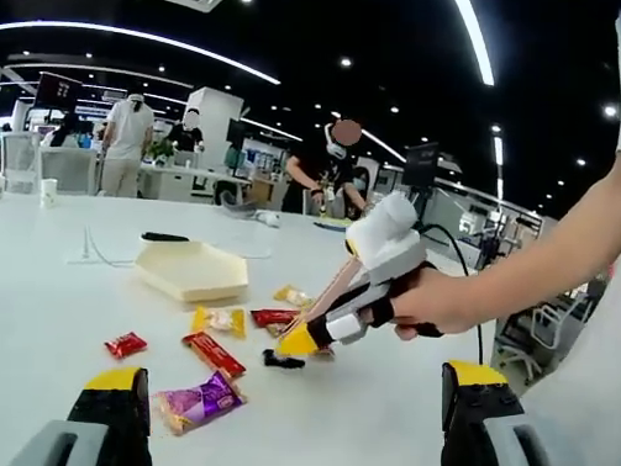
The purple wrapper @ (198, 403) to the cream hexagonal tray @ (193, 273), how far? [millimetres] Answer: Approx. 303 millimeters.
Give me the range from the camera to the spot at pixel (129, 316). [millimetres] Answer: Approx. 269 millimeters.
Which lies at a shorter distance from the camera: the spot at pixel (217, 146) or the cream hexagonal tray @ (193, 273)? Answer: The cream hexagonal tray @ (193, 273).
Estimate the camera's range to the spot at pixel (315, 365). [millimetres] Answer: Approx. 305 millimeters.
